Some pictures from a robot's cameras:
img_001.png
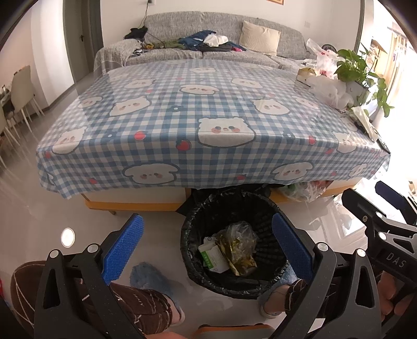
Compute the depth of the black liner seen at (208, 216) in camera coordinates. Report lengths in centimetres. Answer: 44.7 cm
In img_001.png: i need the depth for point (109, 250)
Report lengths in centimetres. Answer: 6.6 cm
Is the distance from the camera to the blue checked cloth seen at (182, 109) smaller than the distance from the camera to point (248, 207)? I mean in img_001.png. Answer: Yes
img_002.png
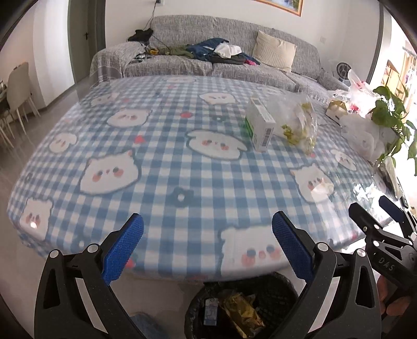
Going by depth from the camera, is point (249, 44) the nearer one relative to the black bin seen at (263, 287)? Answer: No
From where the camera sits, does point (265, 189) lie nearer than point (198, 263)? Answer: No
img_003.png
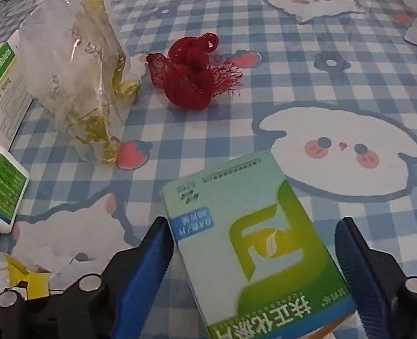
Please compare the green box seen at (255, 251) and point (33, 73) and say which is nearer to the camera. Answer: The green box seen at (255, 251)
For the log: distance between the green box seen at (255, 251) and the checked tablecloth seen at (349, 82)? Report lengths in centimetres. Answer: 16.4 cm
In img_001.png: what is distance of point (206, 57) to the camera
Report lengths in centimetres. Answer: 100.8 cm
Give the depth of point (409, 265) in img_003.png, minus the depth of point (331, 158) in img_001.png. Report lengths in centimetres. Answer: -20.5 cm
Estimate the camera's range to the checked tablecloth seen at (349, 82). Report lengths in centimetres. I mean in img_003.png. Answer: 20.4 cm
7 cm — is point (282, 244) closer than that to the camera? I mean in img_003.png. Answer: No
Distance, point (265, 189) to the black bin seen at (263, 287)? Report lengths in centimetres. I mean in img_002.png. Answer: 32.9 cm
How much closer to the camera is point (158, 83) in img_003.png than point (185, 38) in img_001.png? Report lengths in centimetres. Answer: 86.4 cm
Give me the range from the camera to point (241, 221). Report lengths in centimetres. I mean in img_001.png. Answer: 48.3 cm
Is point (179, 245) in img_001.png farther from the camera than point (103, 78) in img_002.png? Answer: No
